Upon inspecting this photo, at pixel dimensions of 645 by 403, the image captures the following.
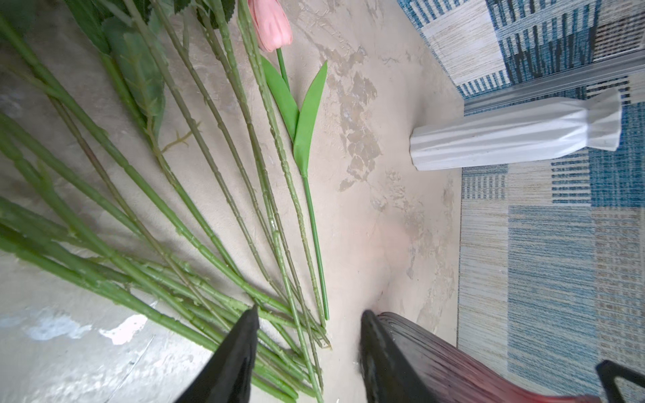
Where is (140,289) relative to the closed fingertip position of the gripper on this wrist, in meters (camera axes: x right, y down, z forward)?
(-0.106, 0.004, 0.045)

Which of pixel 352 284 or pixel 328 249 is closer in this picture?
pixel 328 249

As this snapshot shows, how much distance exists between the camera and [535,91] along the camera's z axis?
601mm

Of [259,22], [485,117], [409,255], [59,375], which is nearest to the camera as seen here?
[59,375]

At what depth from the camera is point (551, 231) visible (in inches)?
21.87

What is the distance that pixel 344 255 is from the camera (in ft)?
0.980

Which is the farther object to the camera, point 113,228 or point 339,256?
point 339,256

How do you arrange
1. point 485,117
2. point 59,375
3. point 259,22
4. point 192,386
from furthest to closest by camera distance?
point 485,117 → point 259,22 → point 59,375 → point 192,386

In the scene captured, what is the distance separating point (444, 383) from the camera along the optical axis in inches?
10.32

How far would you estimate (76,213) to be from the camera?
134 mm

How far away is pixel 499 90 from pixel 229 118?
780 mm

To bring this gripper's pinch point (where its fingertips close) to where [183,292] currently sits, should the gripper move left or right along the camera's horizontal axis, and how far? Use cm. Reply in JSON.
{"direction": "left", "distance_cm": 8.9}

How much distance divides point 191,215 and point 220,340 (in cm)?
9.3

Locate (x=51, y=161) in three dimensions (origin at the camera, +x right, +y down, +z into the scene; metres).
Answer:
(-0.135, -0.017, 0.117)

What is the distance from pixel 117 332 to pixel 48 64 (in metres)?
0.156

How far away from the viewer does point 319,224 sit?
0.270m

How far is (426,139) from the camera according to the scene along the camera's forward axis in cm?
41.2

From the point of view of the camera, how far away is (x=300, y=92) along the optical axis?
251mm

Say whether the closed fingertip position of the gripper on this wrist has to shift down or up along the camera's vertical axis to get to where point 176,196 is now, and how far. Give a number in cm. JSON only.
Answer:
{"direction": "up", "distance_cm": 5.0}

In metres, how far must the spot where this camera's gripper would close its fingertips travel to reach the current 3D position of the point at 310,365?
0.178

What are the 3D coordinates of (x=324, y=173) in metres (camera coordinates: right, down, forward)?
(0.015, -0.025, 0.275)

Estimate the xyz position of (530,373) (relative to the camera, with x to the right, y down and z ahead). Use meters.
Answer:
(0.530, 0.402, 0.546)

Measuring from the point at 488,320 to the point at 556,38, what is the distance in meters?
0.649

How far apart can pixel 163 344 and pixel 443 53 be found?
0.702 m

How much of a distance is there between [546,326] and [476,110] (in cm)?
56.0

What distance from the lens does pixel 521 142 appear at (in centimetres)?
31.9
